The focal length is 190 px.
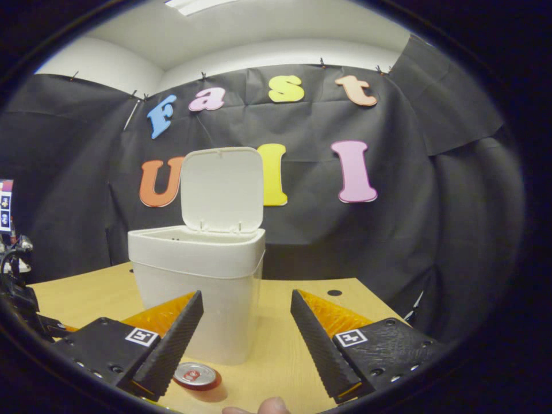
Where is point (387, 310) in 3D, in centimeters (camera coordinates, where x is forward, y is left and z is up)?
(38.5, -35.4, -34.2)

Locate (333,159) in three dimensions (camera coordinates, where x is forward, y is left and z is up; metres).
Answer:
(0.722, -0.249, 0.226)

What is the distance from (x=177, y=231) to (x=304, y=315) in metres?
0.350

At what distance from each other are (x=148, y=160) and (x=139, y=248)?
2.991ft

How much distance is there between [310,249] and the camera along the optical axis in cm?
70.0

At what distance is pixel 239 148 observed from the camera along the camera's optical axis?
1.247 feet

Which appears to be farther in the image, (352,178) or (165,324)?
(352,178)

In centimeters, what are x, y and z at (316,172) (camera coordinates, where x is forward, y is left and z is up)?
(73.0, -17.0, 16.3)

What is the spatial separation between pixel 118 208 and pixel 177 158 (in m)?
0.508

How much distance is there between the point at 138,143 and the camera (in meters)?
0.852

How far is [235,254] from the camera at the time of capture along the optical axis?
0.197 m

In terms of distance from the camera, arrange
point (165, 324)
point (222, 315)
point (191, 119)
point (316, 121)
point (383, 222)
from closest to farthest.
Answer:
point (165, 324) < point (222, 315) < point (383, 222) < point (316, 121) < point (191, 119)

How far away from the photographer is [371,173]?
675mm

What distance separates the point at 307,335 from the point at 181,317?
0.083 meters

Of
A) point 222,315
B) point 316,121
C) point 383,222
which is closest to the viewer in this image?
point 222,315

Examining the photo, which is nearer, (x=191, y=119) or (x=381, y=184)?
(x=381, y=184)

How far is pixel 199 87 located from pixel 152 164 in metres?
0.673

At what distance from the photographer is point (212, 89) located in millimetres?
865

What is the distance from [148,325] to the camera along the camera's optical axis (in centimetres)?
6.5

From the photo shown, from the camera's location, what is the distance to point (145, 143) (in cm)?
84.7

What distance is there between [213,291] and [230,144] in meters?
0.765

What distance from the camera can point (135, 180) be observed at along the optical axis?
802 mm
